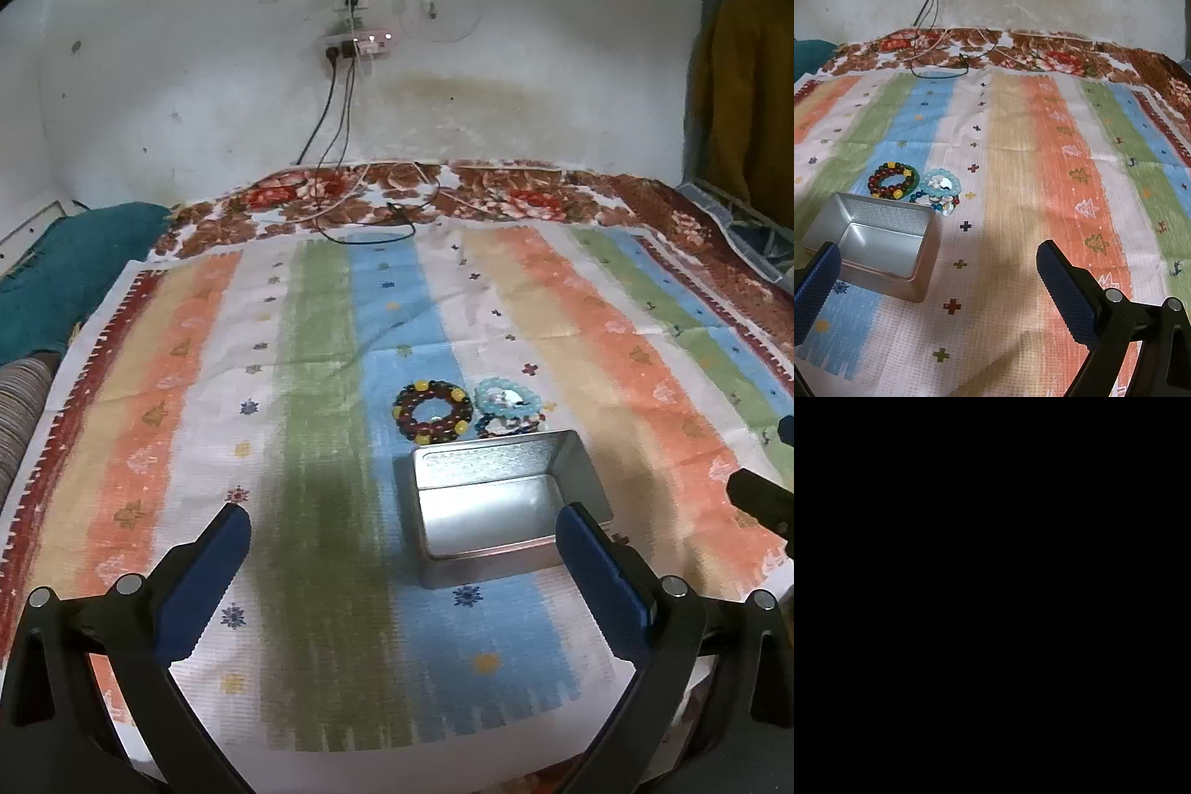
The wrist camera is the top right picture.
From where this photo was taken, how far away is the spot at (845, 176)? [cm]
~37.8 cm
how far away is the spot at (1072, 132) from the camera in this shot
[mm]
~507 mm
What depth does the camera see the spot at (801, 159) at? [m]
~0.395 m
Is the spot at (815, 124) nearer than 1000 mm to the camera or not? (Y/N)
Y
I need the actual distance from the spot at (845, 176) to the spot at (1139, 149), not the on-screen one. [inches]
~24.2 in
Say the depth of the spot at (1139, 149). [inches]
~19.4 in
